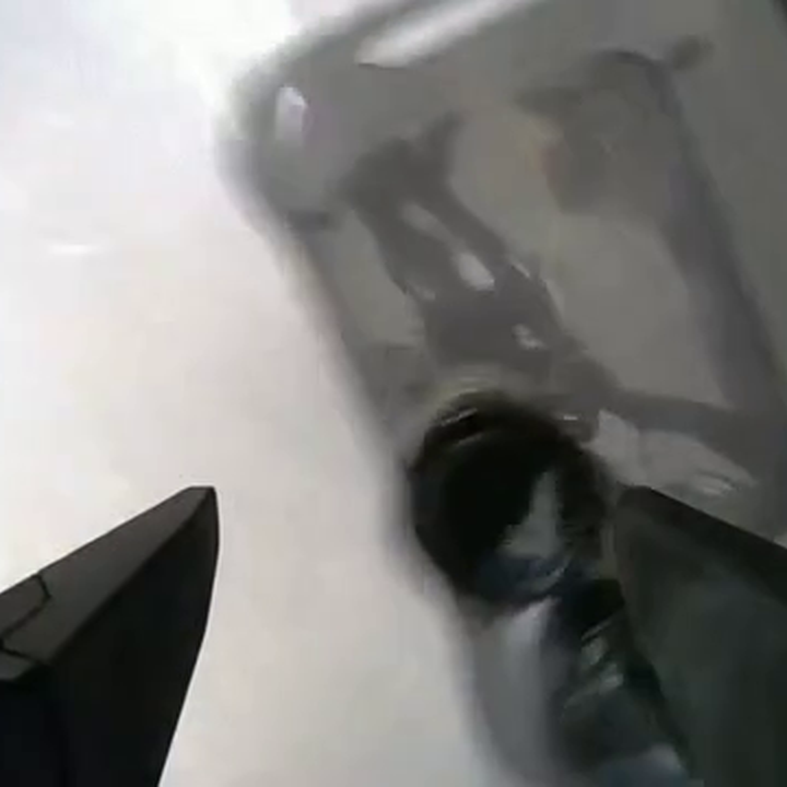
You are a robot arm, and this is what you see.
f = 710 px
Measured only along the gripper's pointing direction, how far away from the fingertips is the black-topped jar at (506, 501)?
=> Looks like 127 millimeters.
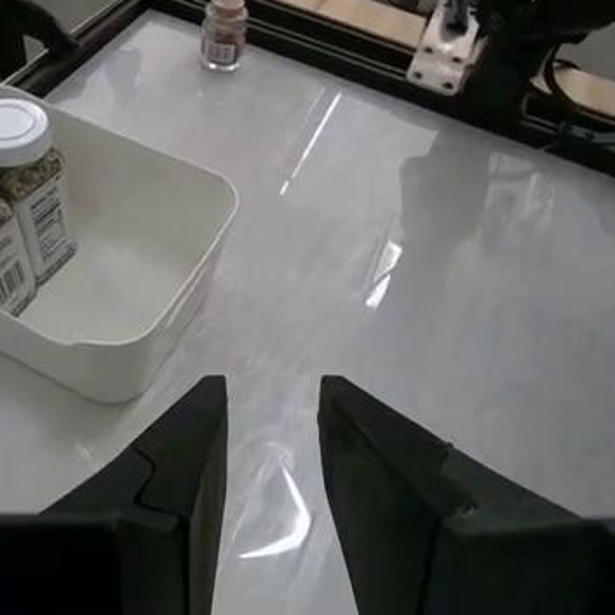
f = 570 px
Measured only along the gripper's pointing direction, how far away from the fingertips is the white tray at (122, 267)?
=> Looks like 272 millimeters.
